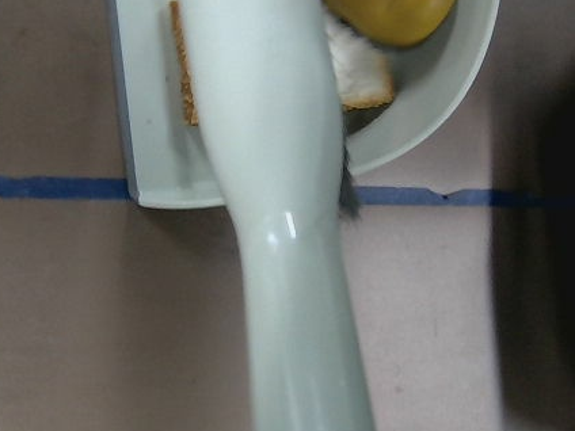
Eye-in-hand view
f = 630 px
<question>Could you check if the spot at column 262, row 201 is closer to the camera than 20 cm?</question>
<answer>yes</answer>
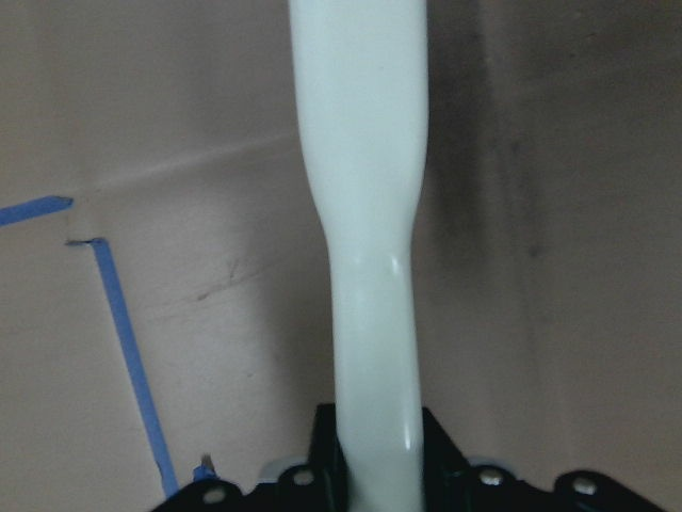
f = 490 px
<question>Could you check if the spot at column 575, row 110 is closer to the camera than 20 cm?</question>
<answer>no</answer>
